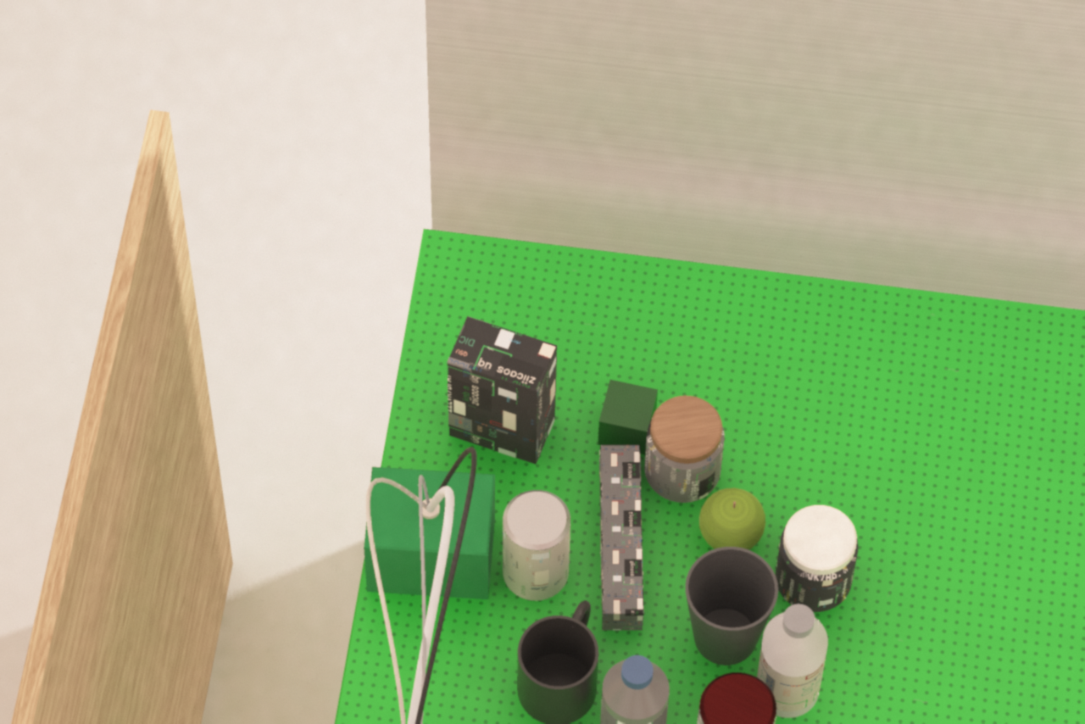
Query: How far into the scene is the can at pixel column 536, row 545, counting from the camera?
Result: Roughly 11.8 feet
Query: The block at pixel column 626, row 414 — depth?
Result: Roughly 12.3 feet
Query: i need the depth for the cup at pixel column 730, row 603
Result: Roughly 12.1 feet
